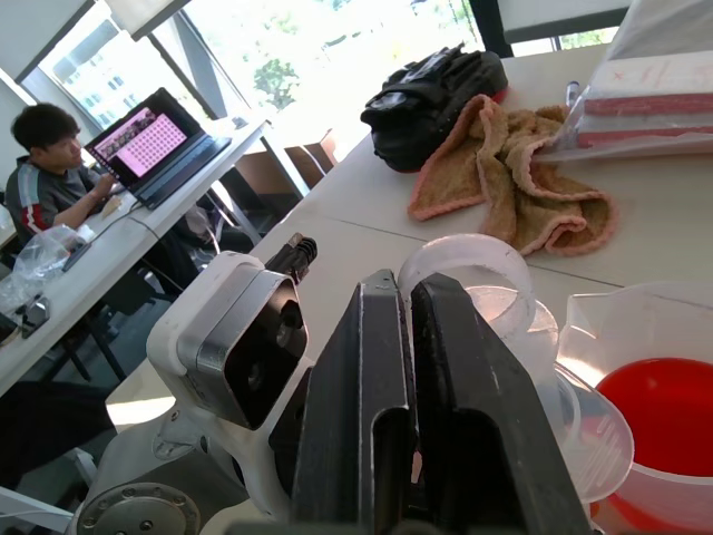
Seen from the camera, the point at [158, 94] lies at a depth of 1.48 meters.
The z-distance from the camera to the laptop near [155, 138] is 1.50 meters.
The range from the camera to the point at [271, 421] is 0.15 meters.
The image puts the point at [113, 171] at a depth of 1.49 meters.
